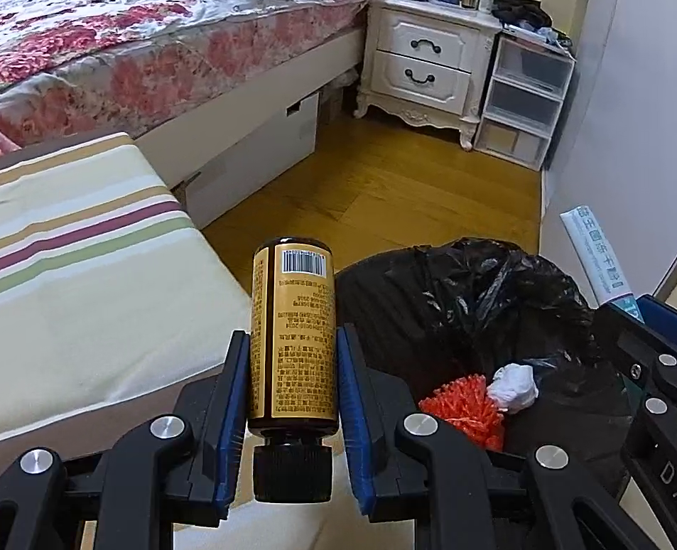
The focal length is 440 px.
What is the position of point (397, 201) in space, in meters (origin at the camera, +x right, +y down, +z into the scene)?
(0.196, -0.238, 1.412)

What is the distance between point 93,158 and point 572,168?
1246mm

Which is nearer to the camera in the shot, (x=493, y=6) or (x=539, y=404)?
(x=539, y=404)

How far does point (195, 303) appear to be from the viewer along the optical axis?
0.204 meters

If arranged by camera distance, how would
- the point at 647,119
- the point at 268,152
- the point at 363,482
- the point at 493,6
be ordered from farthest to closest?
the point at 493,6 > the point at 268,152 > the point at 647,119 > the point at 363,482

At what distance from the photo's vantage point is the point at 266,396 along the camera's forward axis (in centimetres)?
10.2

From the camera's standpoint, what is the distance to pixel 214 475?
7.0 centimetres

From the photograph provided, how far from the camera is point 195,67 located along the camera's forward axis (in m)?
0.813

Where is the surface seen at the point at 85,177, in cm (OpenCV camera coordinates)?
(-18.2, -6.8, 27.1)

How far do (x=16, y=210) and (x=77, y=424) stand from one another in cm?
17.7

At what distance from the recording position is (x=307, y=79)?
4.332 feet

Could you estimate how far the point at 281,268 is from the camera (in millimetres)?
115

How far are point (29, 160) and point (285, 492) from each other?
1.103 ft

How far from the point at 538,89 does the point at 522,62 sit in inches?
4.94

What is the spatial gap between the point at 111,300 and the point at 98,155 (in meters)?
0.160

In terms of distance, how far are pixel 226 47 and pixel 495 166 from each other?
3.985 ft

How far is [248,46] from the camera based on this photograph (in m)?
0.951

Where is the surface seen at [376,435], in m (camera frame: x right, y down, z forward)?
(0.008, 0.030, 0.079)

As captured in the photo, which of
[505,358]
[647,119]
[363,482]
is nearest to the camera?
[363,482]

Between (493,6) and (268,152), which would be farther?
(493,6)

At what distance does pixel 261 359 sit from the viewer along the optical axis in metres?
0.106

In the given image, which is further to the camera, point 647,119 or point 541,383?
point 647,119

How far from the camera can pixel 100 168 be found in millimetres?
281
